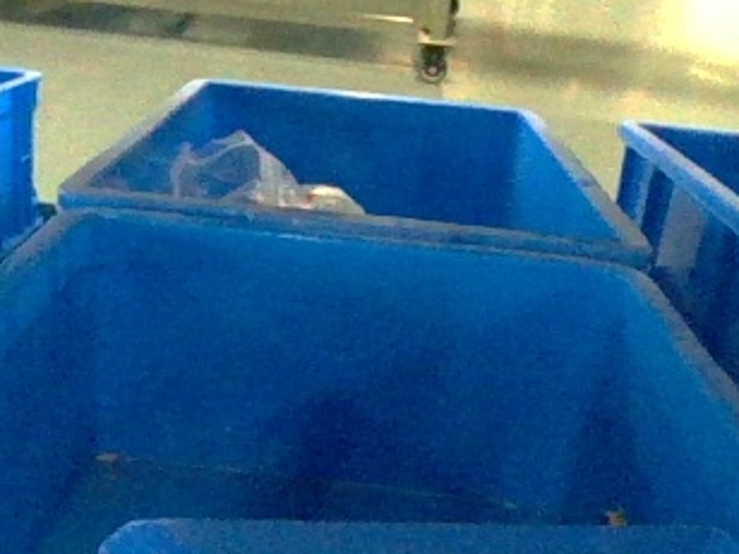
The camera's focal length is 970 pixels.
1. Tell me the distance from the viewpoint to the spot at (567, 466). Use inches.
Depth: 21.8 inches.
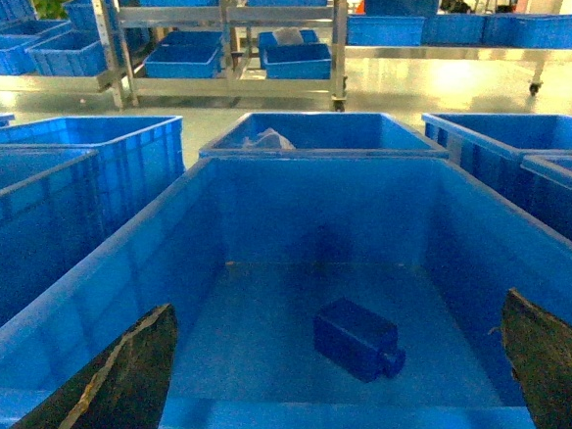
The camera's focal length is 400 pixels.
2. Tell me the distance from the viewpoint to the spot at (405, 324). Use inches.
Depth: 17.0 inches.
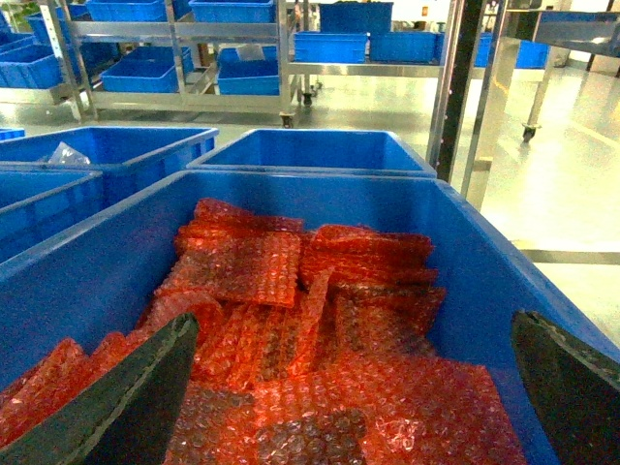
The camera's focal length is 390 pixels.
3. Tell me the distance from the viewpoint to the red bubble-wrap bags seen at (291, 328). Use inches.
Depth: 13.1 inches.
